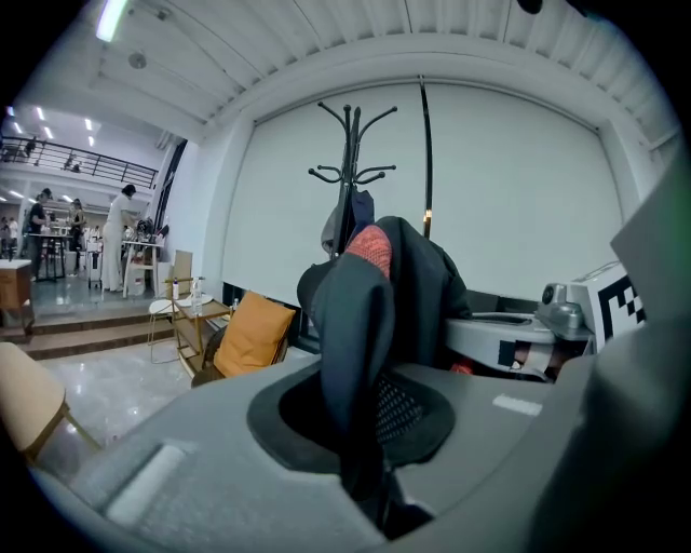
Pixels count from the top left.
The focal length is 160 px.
What's the depth of point column 258, row 147 in this frame, in metres? Answer: Its depth is about 1.31 m.
Point column 240, row 161 — depth, in metres? Answer: 1.36 m, roughly.
For this image, determine the depth of point column 234, row 270. (Unit: metres) Answer: Around 1.36 m.
What's the camera's distance to point column 200, row 194, in metres? Answer: That's 1.35 m.
